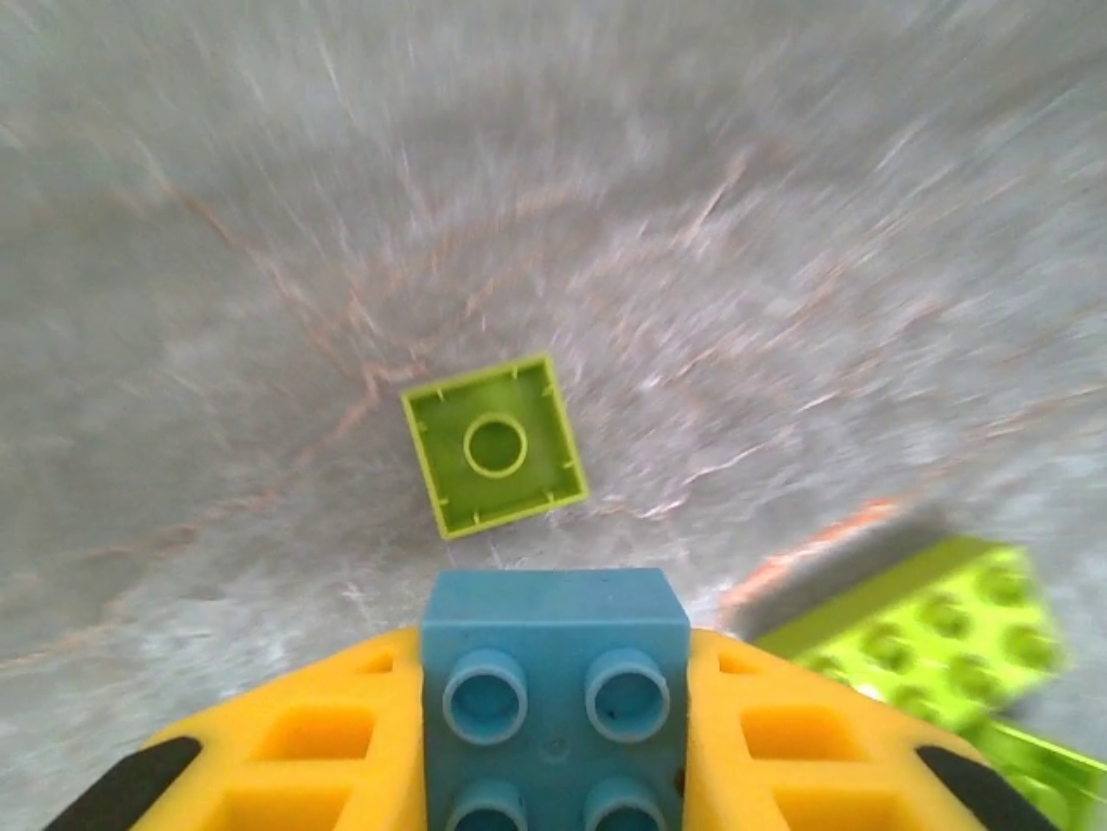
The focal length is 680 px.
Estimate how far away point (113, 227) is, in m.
0.156
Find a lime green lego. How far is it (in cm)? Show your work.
Pixel: (490, 428)
Edges: (421, 467), (568, 424)
Size in pixels = √((568 - 421)² + (467 - 424)²) = 153 px
Physical size ≈ 3.2 cm
Distance = focal length × physical size / size in pixels = 680 × 3.2 / 153 = 14.2 cm
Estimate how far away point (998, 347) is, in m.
0.181
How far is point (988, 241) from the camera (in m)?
0.181
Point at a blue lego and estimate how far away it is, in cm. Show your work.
Pixel: (556, 684)
Edges: (422, 700), (685, 700)
Size in pixels = 685 - 422 = 263 px
Physical size ≈ 2.8 cm
Distance = focal length × physical size / size in pixels = 680 × 2.8 / 263 = 7.2 cm
